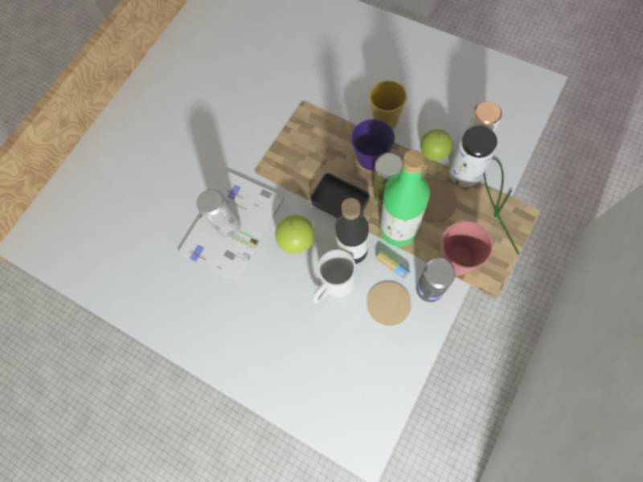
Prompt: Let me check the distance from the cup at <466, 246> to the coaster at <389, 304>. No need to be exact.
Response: 19 cm

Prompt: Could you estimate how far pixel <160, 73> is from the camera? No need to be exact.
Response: 114 cm

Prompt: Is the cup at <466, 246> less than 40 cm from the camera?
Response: No

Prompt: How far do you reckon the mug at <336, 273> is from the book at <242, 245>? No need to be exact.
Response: 21 cm

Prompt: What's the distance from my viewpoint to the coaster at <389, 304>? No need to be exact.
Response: 92 cm

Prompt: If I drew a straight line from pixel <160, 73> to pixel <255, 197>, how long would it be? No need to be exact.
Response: 43 cm

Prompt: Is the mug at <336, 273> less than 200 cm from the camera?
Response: Yes

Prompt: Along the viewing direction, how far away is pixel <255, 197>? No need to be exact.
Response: 101 cm

